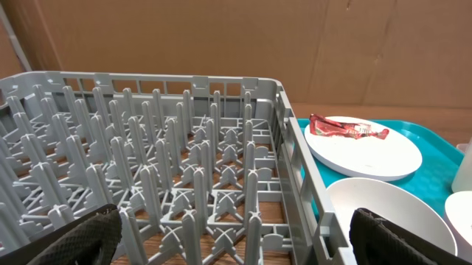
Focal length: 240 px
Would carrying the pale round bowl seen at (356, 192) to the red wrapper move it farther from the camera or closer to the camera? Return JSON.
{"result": "farther"}
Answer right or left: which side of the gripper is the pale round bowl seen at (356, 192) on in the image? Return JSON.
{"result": "right"}
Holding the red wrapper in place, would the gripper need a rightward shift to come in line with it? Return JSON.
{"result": true}
